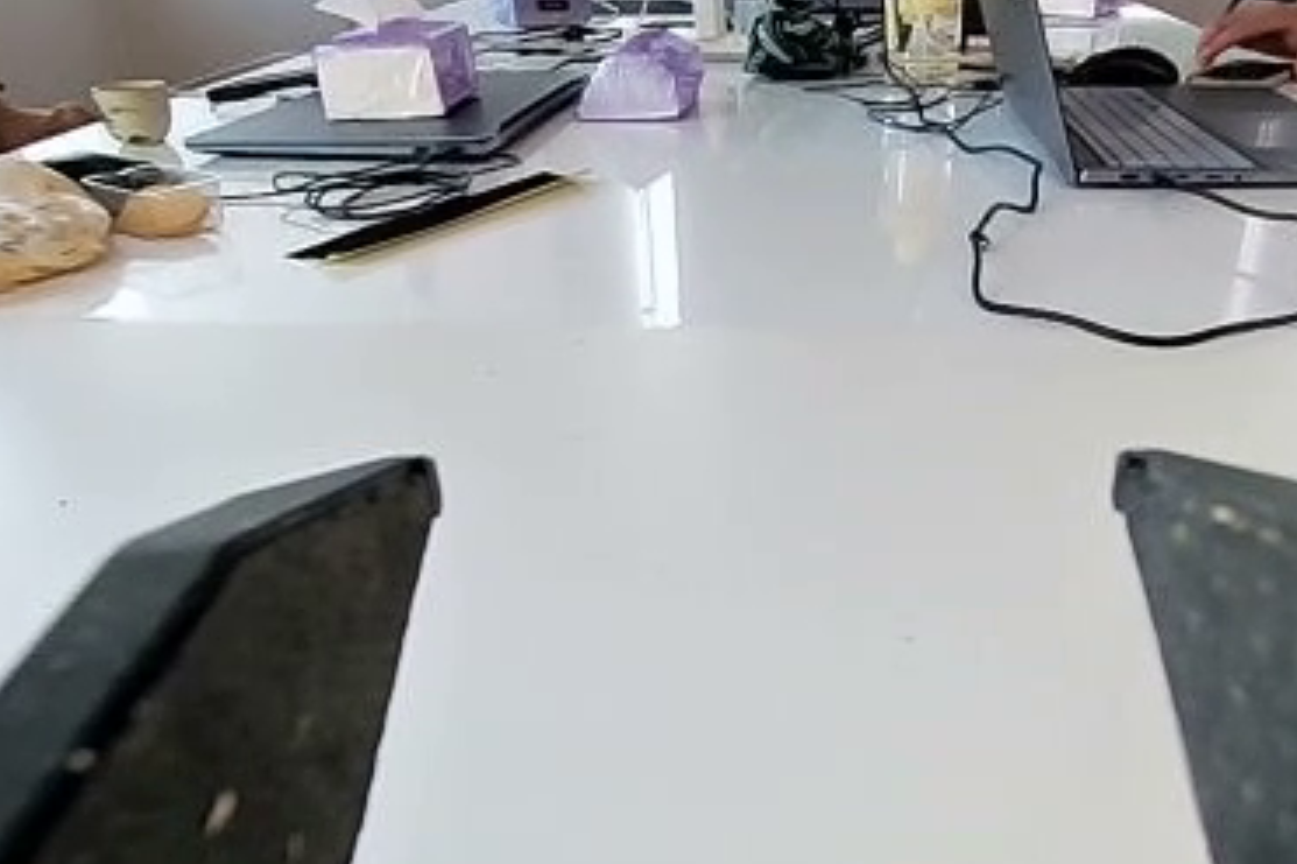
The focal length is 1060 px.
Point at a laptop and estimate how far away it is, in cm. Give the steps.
Position in the image: (512, 103)
Endpoints: (209, 153), (576, 101)
Size in pixels = √((576 - 209)² + (153 - 101)²) = 371 px
True size ≈ 30.1 cm
Depth = focal length × true size / size in pixels = 1060 × 30.1 / 371 = 86.0 cm
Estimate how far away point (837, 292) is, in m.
0.532
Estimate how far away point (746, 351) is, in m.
0.464
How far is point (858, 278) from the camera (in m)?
0.554
